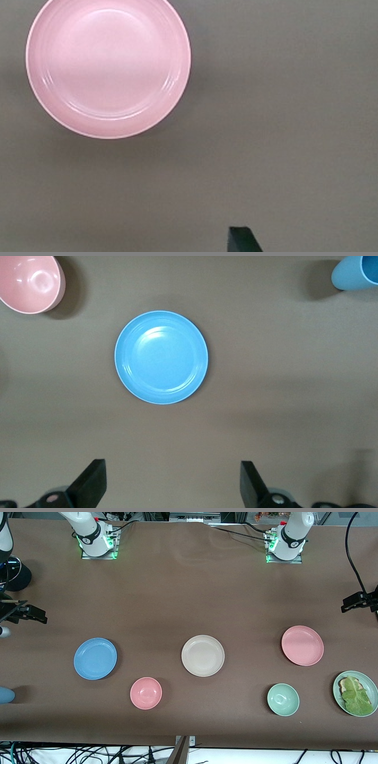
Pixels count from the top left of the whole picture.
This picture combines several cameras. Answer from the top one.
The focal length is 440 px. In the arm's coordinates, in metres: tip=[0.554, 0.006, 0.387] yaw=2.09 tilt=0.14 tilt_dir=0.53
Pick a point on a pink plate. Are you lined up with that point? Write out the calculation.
Pink plate: pixel (109, 56)
Spot straight below the gripper: (118, 52)
Error right in the image ≈ -0.011 m
Error up in the image ≈ -0.005 m
Image right, in the arm's axes = (cos(yaw), sin(yaw)) = (cos(2.09), sin(2.09)) = (-0.496, 0.868)
Image up, in the arm's axes = (-sin(yaw), cos(yaw)) = (-0.868, -0.496)
Move = error right × image right + error up × image up = -0.011 × (-0.496, 0.868) + (-0.005) × (-0.868, -0.496) = (0.010, -0.007) m
New position = tip + move = (0.554, 0.006) + (0.010, -0.007) = (0.564, -0.001) m
Length of the move = √(0.010² + (-0.007)²) = 0.012 m
Lined up (within 0.02 m)? 0.012 < 0.02, so yes
